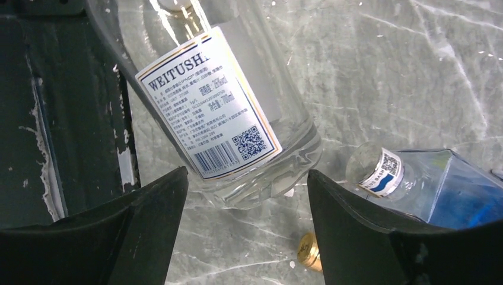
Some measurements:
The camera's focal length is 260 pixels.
1. Assume the gold-capped bottle seen at (308, 252) stays where it is. Does the gripper need to move right to align with it?
(A) No
(B) Yes
(B) Yes
2. In the photo, does the racked blue bottle seen at (422, 182) lie right or left of the gold-capped bottle seen at (308, 252)?
(A) right
(B) left
(A) right
3. From what you can see on screen, is the gold-capped bottle seen at (308, 252) up or down from the racked blue bottle seen at (422, 182)?
(A) up
(B) down
(B) down
